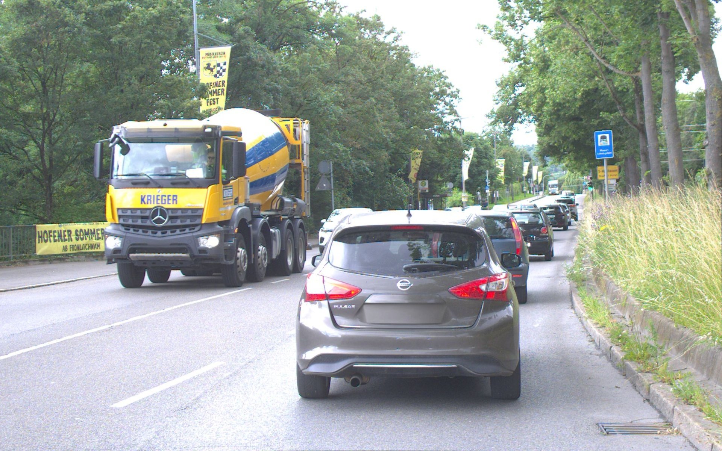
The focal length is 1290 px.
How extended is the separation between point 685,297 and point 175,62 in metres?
35.6

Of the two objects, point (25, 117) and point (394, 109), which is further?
point (394, 109)

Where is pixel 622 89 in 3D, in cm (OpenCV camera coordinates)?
(917, -454, 4472)

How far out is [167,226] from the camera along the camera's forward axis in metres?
24.5

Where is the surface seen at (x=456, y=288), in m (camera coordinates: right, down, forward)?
(0.72, 0.49, 9.48)

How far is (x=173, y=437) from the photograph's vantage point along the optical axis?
8.76 metres

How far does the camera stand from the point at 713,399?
8922mm

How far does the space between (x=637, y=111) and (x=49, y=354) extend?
41396 millimetres

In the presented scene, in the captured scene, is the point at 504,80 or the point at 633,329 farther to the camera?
the point at 504,80

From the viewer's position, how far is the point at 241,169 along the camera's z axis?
81.2 ft

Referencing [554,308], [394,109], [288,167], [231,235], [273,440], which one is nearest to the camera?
[273,440]

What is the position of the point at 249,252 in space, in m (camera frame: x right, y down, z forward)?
(-2.12, 0.61, 25.07)

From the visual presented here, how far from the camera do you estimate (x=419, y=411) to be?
9859 millimetres

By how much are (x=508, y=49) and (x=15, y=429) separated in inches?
1285

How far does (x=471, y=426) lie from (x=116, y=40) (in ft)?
121

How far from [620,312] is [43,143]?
3745cm

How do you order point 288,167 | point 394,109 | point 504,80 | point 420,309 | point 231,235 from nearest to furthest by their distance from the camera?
point 420,309 → point 231,235 → point 288,167 → point 504,80 → point 394,109

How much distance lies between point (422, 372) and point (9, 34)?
4479 centimetres

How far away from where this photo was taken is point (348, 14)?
3055 inches

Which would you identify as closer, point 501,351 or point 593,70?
point 501,351

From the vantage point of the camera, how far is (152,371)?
1225cm

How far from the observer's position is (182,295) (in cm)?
2228

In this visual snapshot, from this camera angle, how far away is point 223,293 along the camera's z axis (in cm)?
2333
